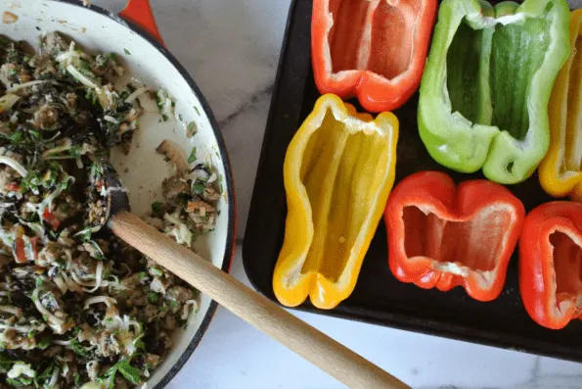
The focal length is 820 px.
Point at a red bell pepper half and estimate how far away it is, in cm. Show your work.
Pixel: (452, 233)
Opposite edges: (384, 217), (514, 247)
Size in pixels = √((514 - 384)² + (247 - 217)²) = 133 px
True size ≈ 7.7 cm
Distance = focal length · true size / size in pixels = 820 · 7.7 / 133 = 47.5 cm
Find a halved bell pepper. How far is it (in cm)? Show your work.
Pixel: (332, 200)
Opposite edges: (302, 302), (355, 110)
Size in pixels = √((355 - 302)² + (302 - 110)²) = 199 px
True size ≈ 11.6 cm
Distance = focal length · true size / size in pixels = 820 · 11.6 / 199 = 47.8 cm
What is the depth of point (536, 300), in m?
0.475
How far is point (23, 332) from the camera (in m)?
0.452
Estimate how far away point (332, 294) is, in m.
0.466
